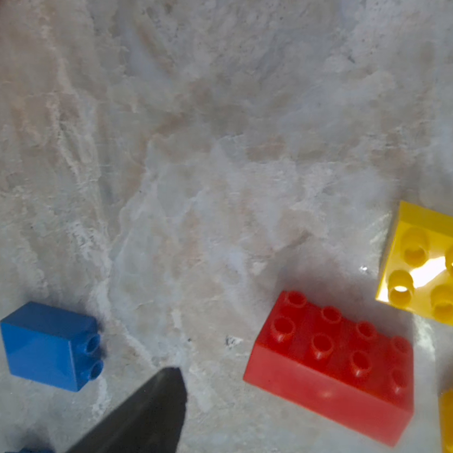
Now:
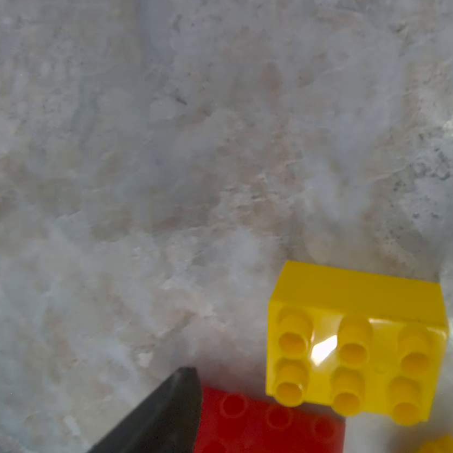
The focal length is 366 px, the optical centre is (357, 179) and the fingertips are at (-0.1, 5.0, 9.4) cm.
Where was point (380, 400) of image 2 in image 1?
out of view
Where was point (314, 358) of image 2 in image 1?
[415, 278]
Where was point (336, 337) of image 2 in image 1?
[444, 257]
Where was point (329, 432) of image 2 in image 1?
[404, 349]
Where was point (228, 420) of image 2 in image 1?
[328, 323]
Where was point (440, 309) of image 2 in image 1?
out of view
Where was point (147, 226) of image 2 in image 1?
[293, 155]
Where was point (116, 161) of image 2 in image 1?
[285, 99]
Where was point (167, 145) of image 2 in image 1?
[329, 92]
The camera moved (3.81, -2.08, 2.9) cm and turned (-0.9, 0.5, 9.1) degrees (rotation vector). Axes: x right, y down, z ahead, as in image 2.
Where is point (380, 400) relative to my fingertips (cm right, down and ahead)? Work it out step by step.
Match in image 1: out of view, so can't triangulate
Estimated depth ≈ 10.4 cm
Right of the camera ≈ 0.7 cm
Down from the camera ≈ 5.9 cm
From the fingertips = (right, down, depth) − fingertips = (0.7, 5.9, 10.4) − (-0.1, 5.0, 9.4) = (0.8, 0.9, 1.0) cm
Is that point where the fingertips would close? maybe
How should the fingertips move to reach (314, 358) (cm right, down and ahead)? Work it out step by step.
Match in image 1: (415, 278)
Lens distortion: small
Corrected for the turn = (415, 278) rotated by (0.9, -0.5, -9.1) degrees = (426, 262)
Shift in x = 426 − 314 = 112 px
Pixels from centre = 426 − 357 = 69 px
Depth = (focal length × move right − pixels from centre × move ahead) / shift = (366 × 3.81 − 69 × 2.9) / 112 = (1394.46 − 200.1) / 112 = 1194.36 / 112 = 10.7 cm
Right of the camera ≈ -1.3 cm
Down from the camera ≈ 4.9 cm
From the fingertips = (right, down, depth) − fingertips = (-1.3, 4.9, 10.7) − (-0.1, 5.0, 9.4) = (-1.2, -0.1, 1.3) cm
Is that point where the fingertips would close? maybe
